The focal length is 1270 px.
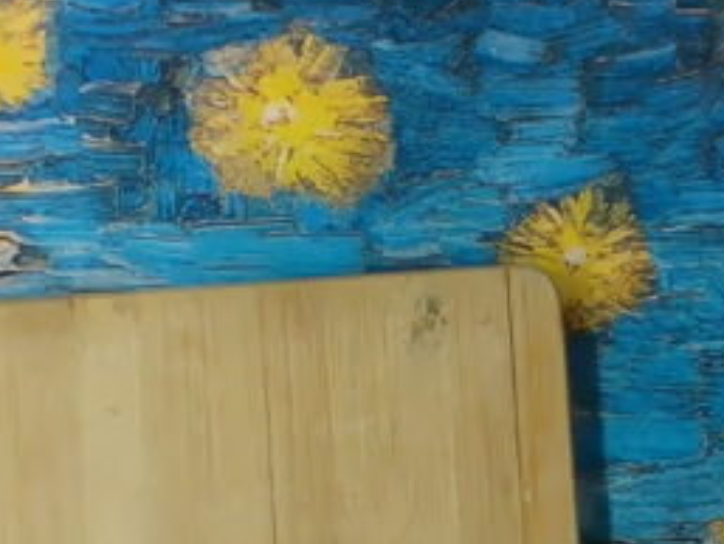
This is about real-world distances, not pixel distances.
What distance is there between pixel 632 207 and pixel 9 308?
206 mm

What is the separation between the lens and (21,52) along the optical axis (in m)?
0.426

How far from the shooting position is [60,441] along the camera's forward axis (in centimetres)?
40.4

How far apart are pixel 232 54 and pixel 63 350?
4.43 inches

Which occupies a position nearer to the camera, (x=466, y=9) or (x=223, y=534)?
(x=223, y=534)

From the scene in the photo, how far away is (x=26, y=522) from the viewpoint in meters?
0.402

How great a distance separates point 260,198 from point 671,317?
0.143 m

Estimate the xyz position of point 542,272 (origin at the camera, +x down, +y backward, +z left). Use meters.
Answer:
(0.000, -0.424, -0.060)

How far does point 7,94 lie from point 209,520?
155mm

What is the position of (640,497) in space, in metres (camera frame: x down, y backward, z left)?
(0.075, -0.421, -0.093)

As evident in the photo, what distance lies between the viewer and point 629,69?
42.9cm

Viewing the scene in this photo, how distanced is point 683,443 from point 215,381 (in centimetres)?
15.7

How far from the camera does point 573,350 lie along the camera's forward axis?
1.387 ft

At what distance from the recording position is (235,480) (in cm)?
40.4

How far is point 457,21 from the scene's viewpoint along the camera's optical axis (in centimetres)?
42.9

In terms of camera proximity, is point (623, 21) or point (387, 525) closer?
point (387, 525)

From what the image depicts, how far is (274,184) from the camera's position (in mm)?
426

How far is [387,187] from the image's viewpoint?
42.6cm

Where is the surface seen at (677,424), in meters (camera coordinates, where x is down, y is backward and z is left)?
(0.051, -0.423, -0.105)

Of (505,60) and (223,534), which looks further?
(505,60)

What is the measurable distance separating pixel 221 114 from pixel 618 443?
17.2 cm
